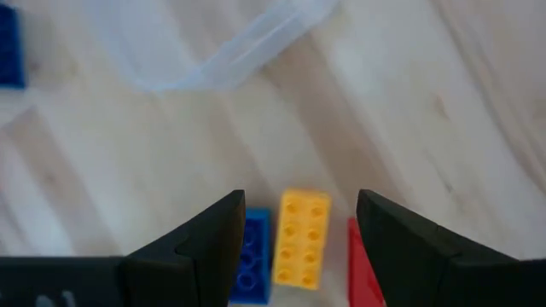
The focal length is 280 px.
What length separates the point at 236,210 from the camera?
8.8cm

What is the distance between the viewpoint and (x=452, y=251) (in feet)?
0.198

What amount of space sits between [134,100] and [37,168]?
0.109 m

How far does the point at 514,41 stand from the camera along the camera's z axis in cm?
17.5

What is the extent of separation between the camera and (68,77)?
8.76 inches

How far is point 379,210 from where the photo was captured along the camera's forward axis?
8.7cm

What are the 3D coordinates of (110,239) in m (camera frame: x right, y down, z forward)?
(-0.139, 0.070, 0.229)

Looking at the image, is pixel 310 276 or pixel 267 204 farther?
pixel 267 204

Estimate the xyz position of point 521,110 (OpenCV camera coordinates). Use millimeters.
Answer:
(159, -29, 178)

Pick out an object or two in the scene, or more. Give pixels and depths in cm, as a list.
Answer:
- red block (363, 269): 18.7 cm
- blue block (253, 256): 18.6 cm
- yellow block (300, 237): 18.4 cm

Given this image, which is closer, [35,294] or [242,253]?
[35,294]

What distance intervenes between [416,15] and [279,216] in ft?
0.547

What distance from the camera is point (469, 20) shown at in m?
0.178

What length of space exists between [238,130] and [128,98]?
3.66 inches

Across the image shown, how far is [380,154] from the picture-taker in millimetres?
192

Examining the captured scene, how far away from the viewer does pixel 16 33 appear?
21.7 cm

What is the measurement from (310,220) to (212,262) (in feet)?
0.403

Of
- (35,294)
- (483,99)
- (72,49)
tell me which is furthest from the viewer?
(72,49)
